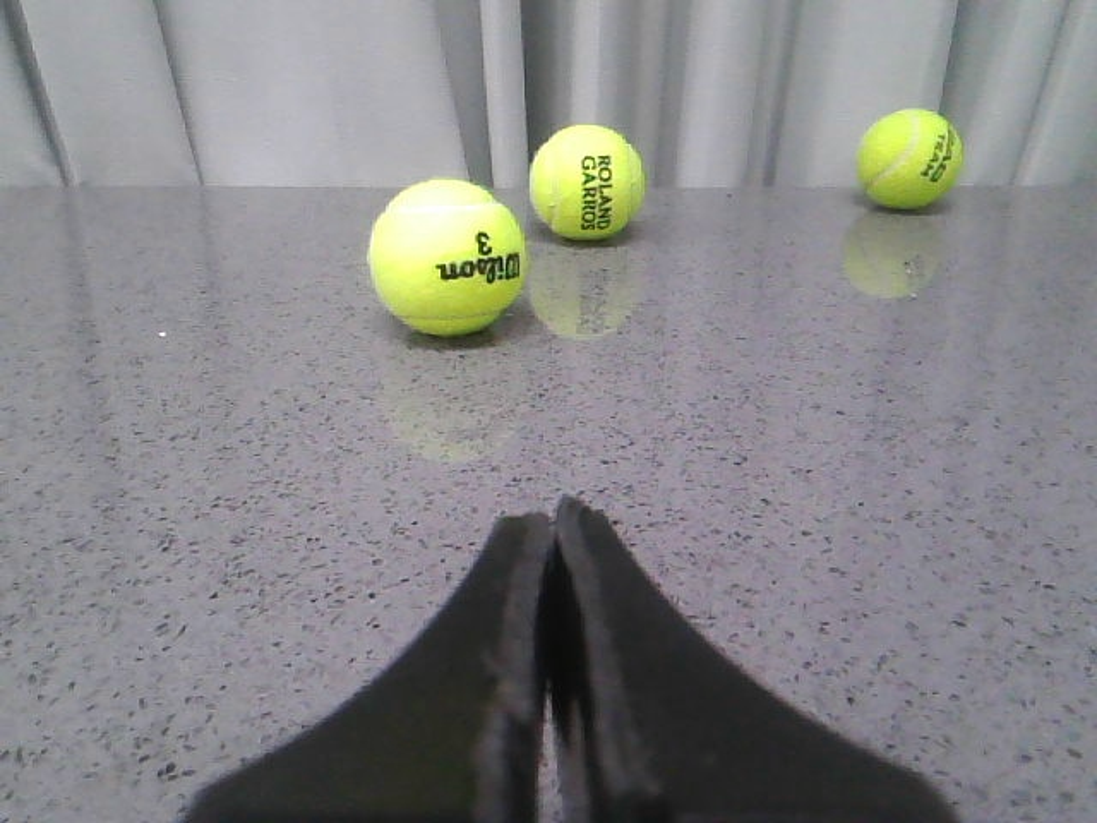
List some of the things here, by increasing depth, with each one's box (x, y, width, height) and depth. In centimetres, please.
1. yellow tennis ball: [367, 178, 159, 158]; 34.1 cm
2. yellow tennis ball: [530, 125, 116, 115]; 47.5 cm
3. yellow tennis ball: [857, 108, 106, 101]; 54.1 cm

